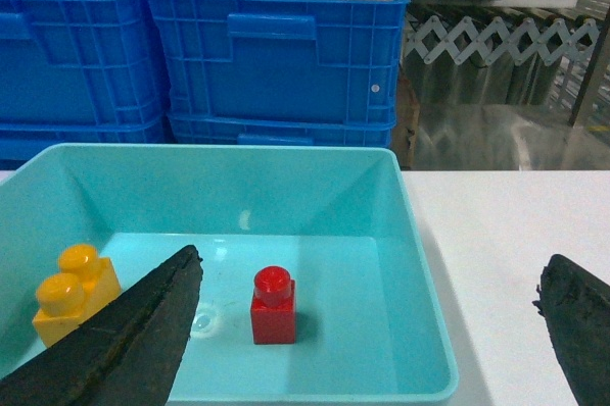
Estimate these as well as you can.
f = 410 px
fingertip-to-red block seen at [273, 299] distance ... 202 millimetres
